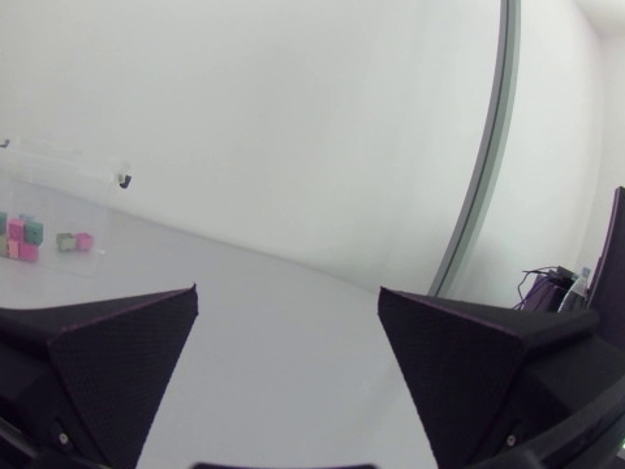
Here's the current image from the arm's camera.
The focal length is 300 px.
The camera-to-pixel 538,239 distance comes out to 107 centimeters.
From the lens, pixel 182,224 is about 75 centimeters away.
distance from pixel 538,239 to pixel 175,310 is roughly 147 centimeters
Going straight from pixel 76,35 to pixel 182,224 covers 69 centimeters.
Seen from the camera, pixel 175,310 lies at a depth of 8 centimeters.
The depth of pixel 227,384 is 30 centimeters.
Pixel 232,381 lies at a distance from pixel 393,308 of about 29 centimeters.
